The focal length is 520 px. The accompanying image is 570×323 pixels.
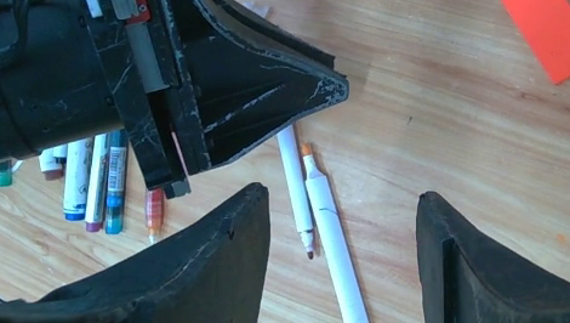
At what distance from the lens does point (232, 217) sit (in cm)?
12.0

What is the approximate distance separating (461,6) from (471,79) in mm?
38

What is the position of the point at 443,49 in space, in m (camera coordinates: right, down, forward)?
(0.082, -0.058, 0.258)

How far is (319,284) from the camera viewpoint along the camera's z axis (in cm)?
30.4

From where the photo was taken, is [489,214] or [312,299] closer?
[489,214]

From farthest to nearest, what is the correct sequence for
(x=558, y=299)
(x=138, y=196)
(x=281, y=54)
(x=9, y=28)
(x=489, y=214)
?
(x=138, y=196) > (x=489, y=214) > (x=281, y=54) > (x=9, y=28) > (x=558, y=299)

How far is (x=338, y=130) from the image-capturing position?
0.956 ft

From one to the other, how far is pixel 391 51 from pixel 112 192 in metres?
0.211

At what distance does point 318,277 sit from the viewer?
0.304m

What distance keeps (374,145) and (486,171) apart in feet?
0.204

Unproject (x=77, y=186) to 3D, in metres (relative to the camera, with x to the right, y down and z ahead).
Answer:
(-0.140, 0.016, 0.382)

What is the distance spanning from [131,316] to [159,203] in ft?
0.970

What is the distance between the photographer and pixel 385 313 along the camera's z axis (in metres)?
0.284

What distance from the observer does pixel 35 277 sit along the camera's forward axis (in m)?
0.427

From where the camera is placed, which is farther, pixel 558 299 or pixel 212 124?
pixel 212 124

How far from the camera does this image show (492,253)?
0.092 m

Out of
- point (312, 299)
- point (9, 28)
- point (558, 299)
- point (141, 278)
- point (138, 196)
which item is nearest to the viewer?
point (558, 299)

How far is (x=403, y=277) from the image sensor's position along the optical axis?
0.277 meters

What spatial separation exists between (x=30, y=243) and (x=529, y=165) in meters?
0.366

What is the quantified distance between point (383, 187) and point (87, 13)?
168 mm

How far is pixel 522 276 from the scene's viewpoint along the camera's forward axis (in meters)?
0.079

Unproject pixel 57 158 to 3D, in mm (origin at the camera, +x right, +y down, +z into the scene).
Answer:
(-159, -3, 397)

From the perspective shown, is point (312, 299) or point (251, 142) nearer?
point (251, 142)
